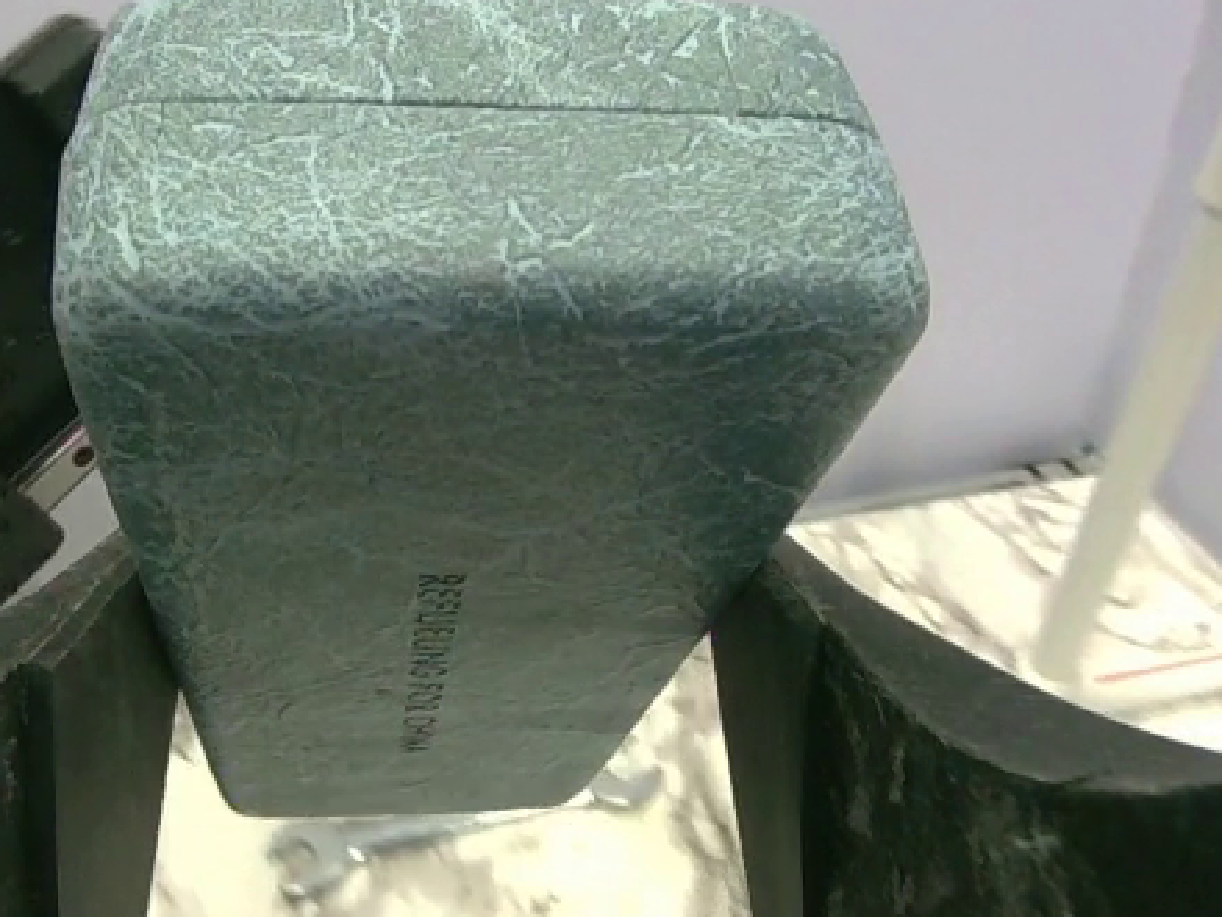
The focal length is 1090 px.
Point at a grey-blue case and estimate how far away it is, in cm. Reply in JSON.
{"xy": [484, 309], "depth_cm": 7.5}
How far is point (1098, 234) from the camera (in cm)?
77.5
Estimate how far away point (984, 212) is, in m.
0.745
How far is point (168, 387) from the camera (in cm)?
7.8
